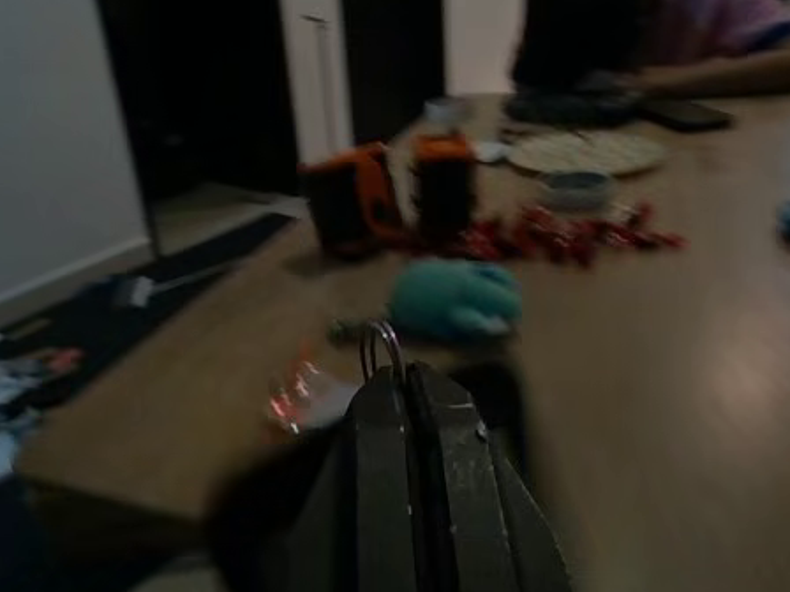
- how long is the thing, the teal plush charm seen at [445, 298]
Measure in m.
- Approx. 0.10 m
- Estimate the camera's range to the teal plush charm seen at [445, 298]. Measure in m.
- Approx. 0.52 m
